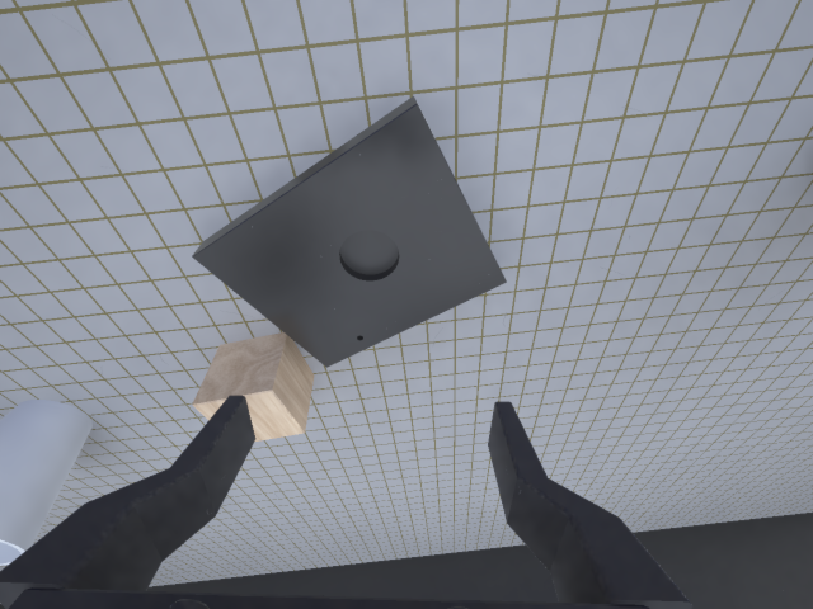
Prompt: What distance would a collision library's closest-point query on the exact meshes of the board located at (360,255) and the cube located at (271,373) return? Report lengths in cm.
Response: 1.0

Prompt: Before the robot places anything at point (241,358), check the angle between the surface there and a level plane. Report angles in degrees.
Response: 90

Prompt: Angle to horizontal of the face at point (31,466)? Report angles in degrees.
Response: 83

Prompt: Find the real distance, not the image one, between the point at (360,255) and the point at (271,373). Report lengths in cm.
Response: 9.3

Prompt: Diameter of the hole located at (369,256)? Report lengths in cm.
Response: 3.2

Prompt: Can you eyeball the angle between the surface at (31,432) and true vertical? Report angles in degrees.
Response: 7

